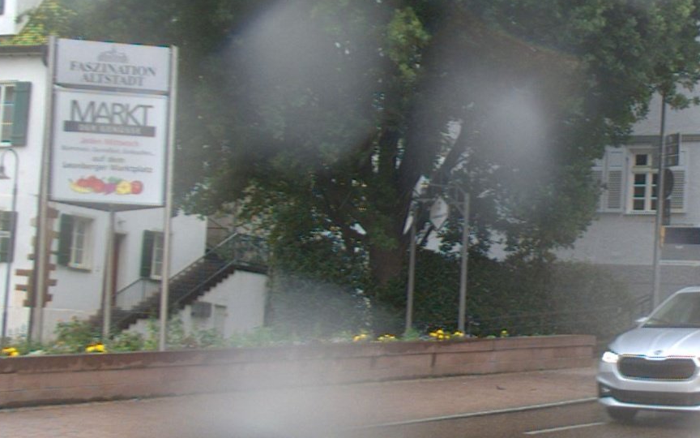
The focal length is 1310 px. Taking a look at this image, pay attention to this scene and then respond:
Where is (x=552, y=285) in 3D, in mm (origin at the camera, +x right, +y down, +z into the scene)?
(3771, 1189, 24179)

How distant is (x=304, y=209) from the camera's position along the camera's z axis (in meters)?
22.8

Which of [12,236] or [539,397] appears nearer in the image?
[539,397]

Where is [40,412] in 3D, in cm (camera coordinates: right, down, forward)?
(-296, 178, 1310)

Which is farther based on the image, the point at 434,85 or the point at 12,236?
the point at 12,236

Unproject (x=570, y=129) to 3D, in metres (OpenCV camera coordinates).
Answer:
(3.75, -1.47, 22.15)

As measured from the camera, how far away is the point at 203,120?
2164cm

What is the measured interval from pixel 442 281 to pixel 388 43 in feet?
18.6

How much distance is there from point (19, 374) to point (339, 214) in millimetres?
10616

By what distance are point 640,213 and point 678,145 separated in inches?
127

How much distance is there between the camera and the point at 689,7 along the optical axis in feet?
65.2

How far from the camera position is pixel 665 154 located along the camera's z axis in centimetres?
2565

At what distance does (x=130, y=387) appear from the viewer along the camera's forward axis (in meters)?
14.2

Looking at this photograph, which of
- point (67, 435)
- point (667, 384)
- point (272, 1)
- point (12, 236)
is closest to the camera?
point (67, 435)

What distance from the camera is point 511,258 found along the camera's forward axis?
24.9 m

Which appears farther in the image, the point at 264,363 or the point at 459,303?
the point at 459,303

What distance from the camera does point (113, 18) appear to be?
20.9 m

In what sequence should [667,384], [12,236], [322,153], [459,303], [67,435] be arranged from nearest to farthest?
1. [67,435]
2. [667,384]
3. [322,153]
4. [459,303]
5. [12,236]

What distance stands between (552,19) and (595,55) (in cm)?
86

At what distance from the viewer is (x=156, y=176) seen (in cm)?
1584

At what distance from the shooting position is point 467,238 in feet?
83.1

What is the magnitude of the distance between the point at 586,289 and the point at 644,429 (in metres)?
11.8

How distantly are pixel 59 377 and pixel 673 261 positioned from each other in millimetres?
17279
